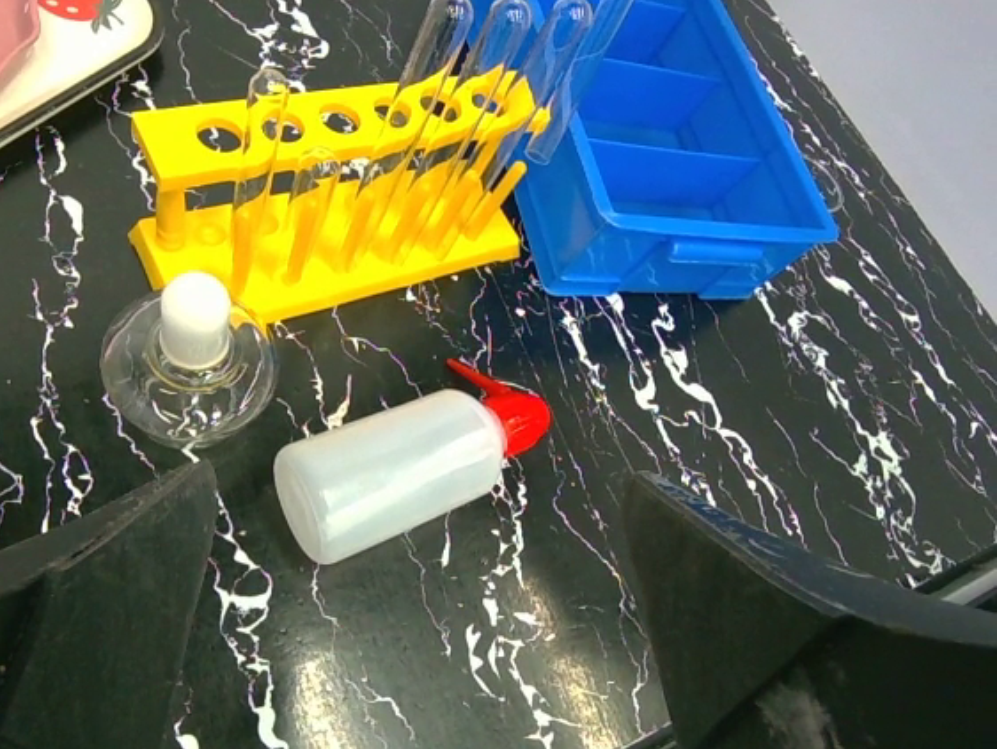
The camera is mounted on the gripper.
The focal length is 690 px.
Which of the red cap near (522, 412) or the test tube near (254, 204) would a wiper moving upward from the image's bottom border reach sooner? The red cap.
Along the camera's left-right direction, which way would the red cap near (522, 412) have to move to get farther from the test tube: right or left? Right.
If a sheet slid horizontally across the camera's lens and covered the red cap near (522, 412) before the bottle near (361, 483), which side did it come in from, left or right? Right.
